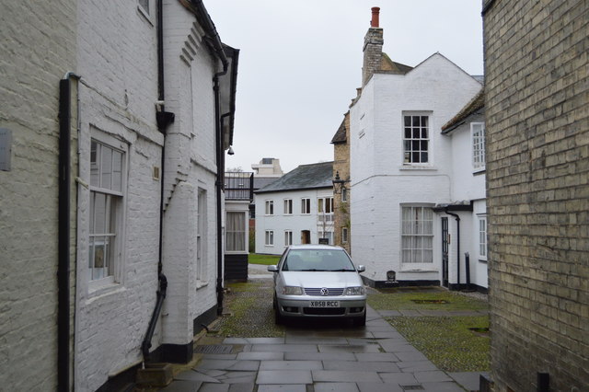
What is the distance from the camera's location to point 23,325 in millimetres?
3906

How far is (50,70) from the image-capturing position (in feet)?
14.2

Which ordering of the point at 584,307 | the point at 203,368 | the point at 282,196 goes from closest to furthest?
the point at 584,307, the point at 203,368, the point at 282,196

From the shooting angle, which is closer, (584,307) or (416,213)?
(584,307)

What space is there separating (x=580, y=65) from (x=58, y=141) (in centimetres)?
416

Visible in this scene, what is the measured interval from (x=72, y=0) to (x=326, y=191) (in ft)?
134

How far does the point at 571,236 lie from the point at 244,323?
26.4 ft

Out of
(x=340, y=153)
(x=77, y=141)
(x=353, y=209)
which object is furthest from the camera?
(x=340, y=153)

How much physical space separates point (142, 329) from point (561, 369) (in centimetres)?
474

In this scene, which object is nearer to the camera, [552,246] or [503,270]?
[552,246]

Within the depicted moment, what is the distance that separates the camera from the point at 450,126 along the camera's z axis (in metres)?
17.7

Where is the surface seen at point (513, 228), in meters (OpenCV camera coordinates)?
(2.13, 0.32, 5.27)

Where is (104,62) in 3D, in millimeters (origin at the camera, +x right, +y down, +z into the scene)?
(-1970, -1388, 5617)

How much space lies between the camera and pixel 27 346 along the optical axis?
3.96 m

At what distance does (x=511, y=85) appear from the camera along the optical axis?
5.36 m

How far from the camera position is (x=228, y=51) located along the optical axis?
12.1 metres

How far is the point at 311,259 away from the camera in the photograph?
40.0 feet

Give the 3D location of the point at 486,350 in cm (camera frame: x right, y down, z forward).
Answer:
(310, 249, 875)

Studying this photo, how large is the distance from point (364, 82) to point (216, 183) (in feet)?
35.9

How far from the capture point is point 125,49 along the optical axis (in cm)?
628

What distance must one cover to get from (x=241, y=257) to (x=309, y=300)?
10.3 metres

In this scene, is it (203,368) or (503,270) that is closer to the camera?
(503,270)

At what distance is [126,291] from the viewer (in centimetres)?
618
